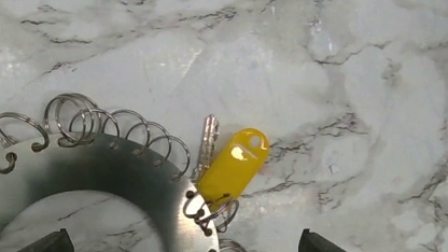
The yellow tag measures 0.021 m across.
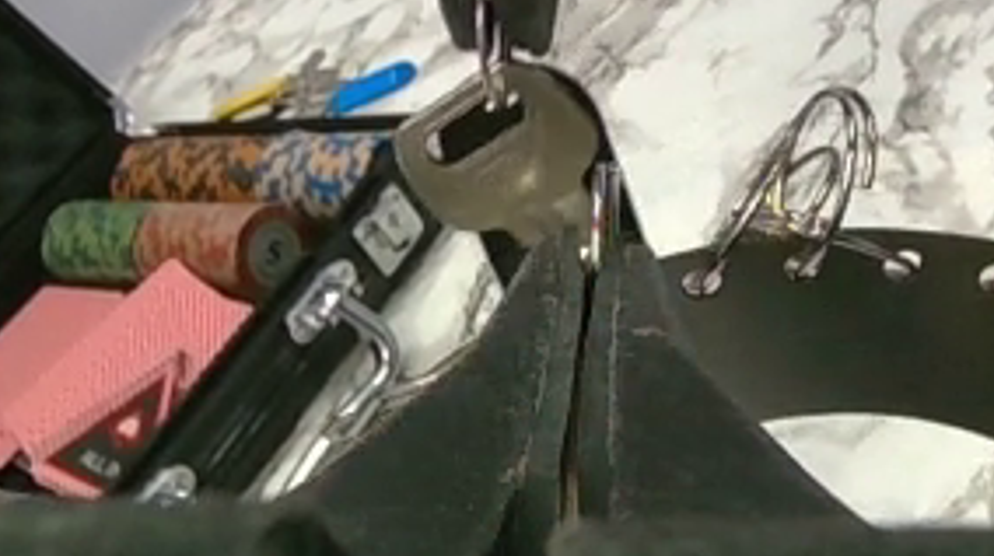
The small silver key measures 0.026 m across.
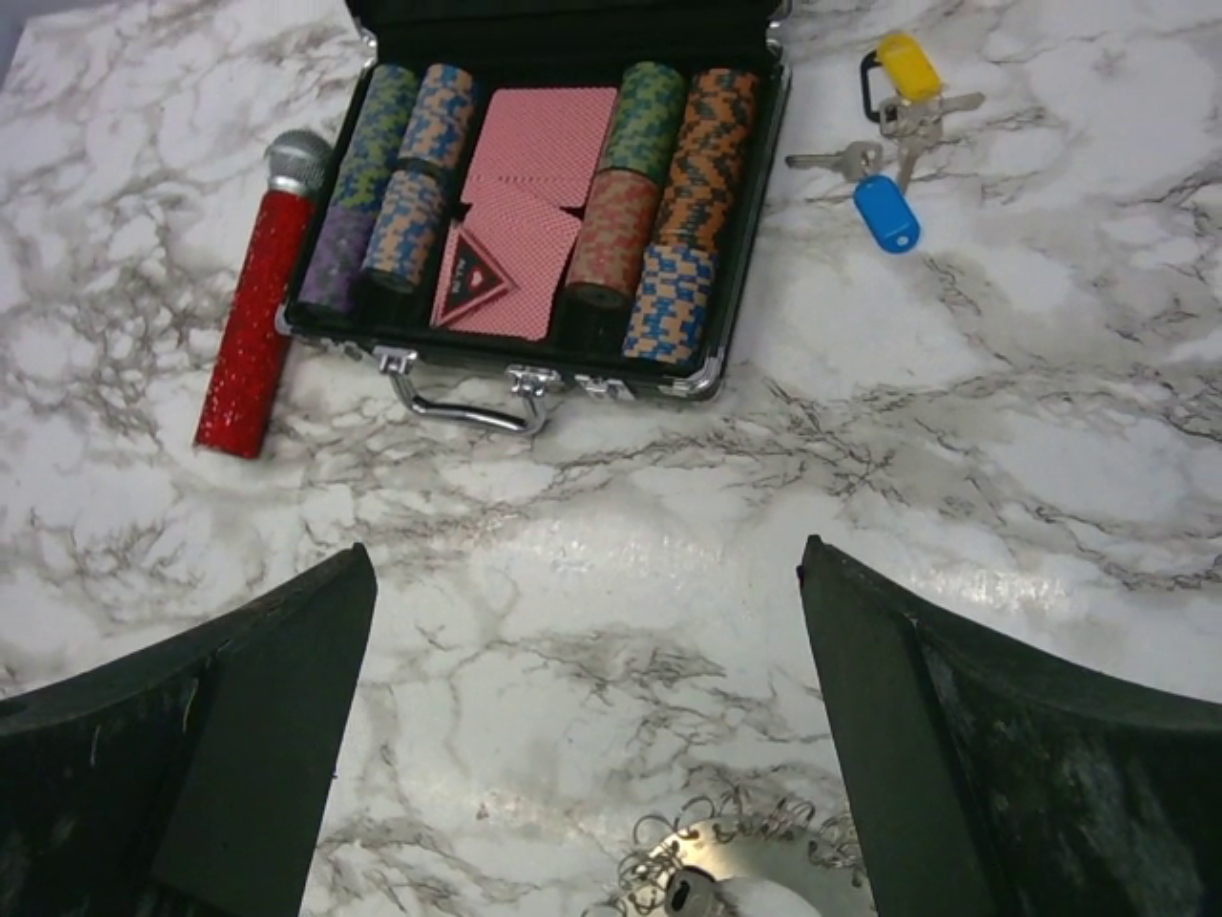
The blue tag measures 0.023 m across.
